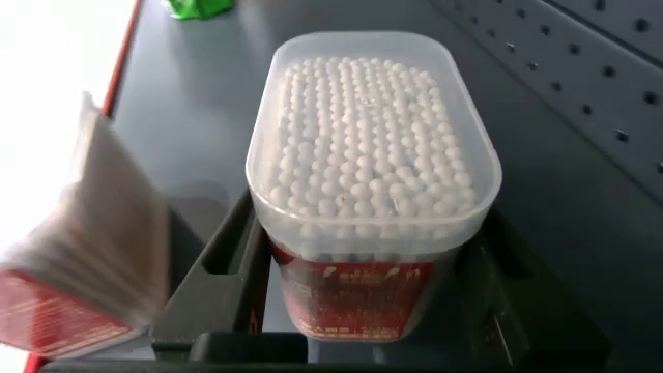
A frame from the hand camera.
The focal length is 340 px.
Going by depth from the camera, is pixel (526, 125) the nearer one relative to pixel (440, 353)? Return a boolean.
False

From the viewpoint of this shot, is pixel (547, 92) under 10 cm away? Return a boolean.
False

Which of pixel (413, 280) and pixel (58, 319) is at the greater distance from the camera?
Pixel (58, 319)

